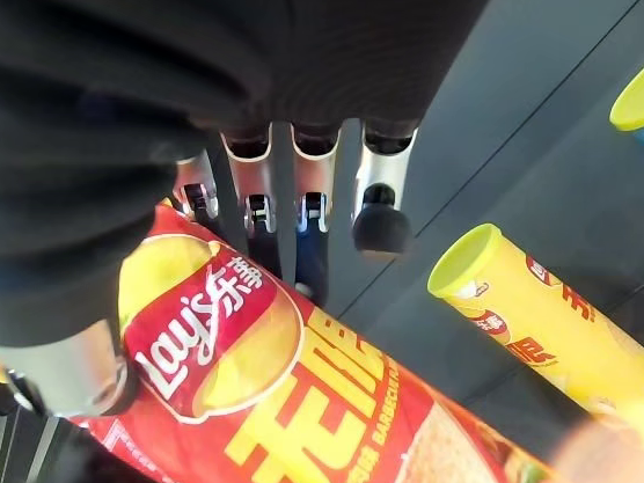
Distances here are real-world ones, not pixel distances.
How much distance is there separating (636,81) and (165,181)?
258 millimetres

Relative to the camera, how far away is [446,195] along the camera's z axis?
1.308 feet

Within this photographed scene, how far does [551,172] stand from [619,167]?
52 mm

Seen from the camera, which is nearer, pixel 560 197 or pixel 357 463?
pixel 357 463

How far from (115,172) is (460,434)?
0.13 metres

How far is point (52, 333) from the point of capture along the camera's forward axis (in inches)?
2.90

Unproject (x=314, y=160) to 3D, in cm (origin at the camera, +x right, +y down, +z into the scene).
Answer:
(-0.3, -2.9, 13.2)

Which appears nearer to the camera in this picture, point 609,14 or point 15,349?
point 15,349

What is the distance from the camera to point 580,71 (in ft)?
1.09

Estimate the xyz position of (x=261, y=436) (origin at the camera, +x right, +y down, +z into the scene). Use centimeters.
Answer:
(-1.8, 5.9, 10.9)

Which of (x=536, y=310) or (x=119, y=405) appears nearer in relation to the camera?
(x=119, y=405)

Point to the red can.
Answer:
[298,416]

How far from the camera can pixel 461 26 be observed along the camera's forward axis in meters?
0.06

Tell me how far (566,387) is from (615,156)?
21.4 centimetres

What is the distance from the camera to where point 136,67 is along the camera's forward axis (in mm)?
49

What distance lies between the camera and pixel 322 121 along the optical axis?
78 mm

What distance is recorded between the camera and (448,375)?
477 millimetres

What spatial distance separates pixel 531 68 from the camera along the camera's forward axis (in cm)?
34.0
